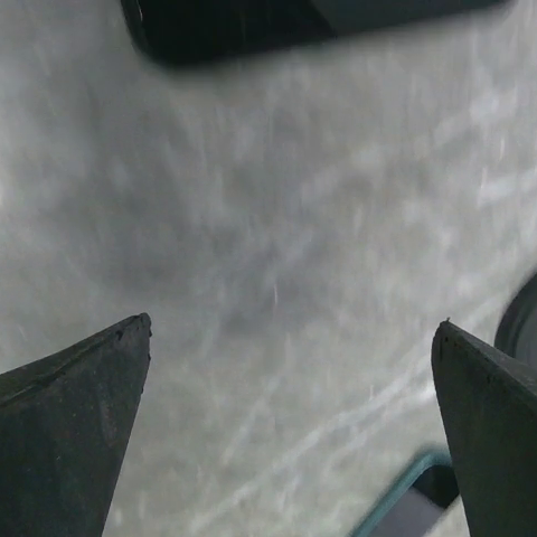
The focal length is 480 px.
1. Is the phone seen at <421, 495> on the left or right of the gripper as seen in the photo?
right
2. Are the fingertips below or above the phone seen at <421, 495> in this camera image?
above
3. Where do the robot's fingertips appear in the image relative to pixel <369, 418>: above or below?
above
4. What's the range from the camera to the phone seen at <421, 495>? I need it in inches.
~14.0 inches
